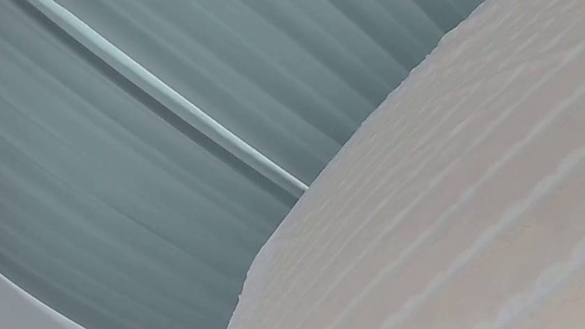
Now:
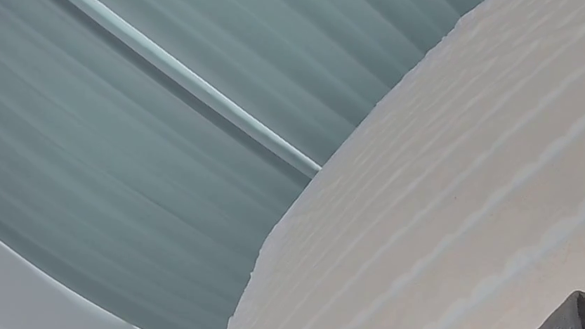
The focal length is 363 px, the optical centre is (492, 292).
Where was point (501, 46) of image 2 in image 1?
[487, 68]
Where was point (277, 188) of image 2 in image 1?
[264, 209]
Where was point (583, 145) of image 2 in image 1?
[575, 184]
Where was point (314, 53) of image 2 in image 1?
[299, 72]
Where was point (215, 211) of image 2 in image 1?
[202, 232]
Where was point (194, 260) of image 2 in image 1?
[182, 282]
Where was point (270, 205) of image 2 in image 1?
[257, 226]
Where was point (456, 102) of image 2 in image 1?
[443, 128]
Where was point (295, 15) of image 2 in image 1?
[278, 35]
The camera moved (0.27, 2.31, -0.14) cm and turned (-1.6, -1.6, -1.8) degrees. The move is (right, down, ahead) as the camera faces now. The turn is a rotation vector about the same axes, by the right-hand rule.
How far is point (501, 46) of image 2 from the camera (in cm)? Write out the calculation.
Match in image 1: (487, 68)
Lens distortion: too large to triangulate
Depth by eye ≈ 49.3 cm
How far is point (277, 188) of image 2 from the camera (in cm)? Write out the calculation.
Match in image 1: (264, 209)
Lens distortion: too large to triangulate
Depth by eye ≈ 147.1 cm
